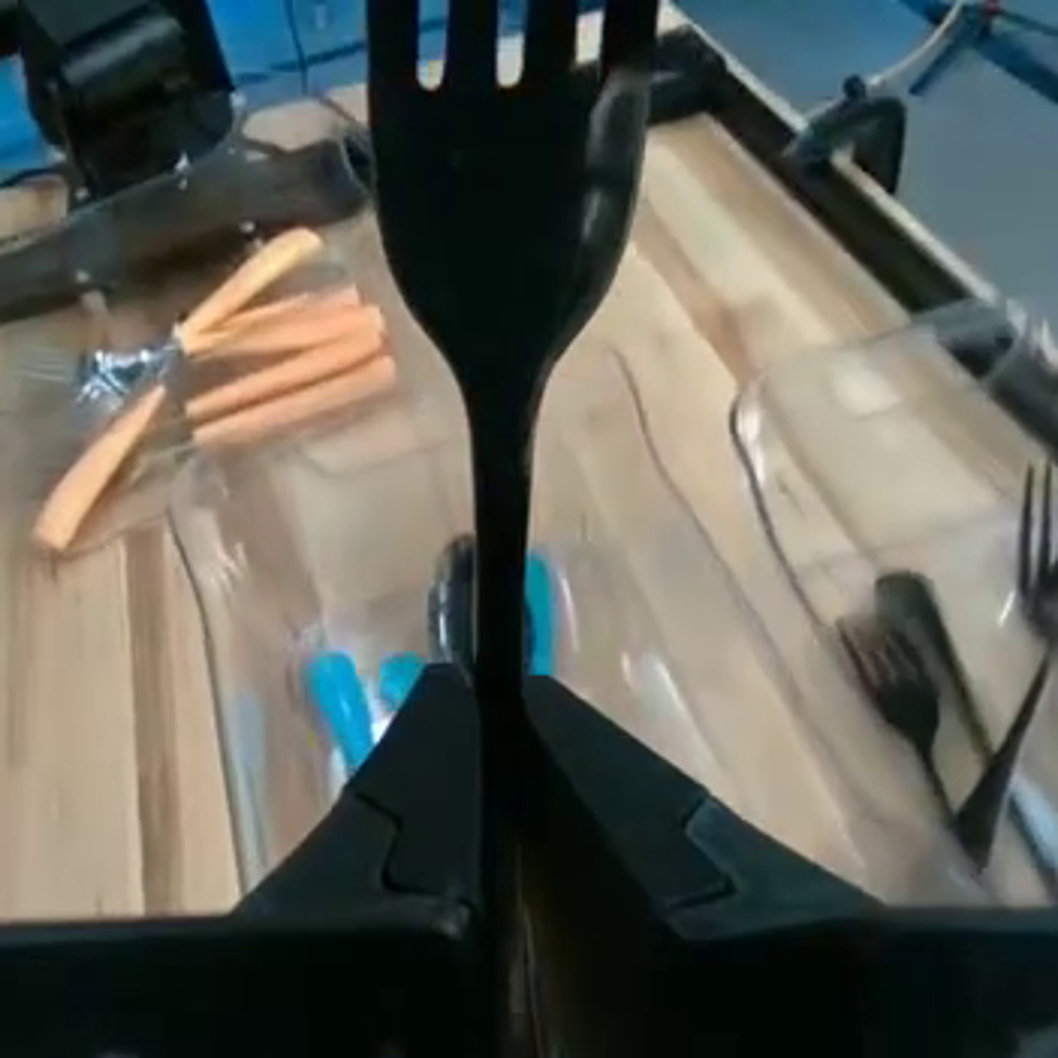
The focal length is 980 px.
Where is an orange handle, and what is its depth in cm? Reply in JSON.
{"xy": [85, 480], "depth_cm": 48.8}
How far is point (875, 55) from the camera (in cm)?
228.4
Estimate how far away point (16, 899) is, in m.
0.369
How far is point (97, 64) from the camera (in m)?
0.529
